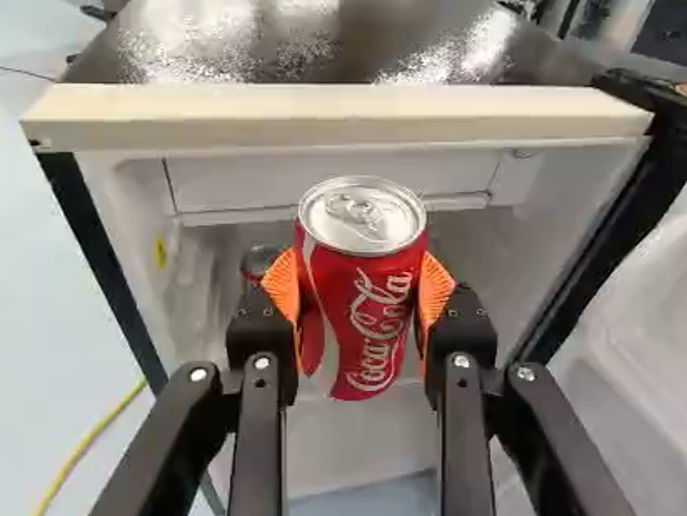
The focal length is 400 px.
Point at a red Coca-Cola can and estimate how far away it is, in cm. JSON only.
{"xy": [361, 224], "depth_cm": 14.6}
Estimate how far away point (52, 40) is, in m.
2.464
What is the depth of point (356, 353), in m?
0.160
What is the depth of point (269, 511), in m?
0.088
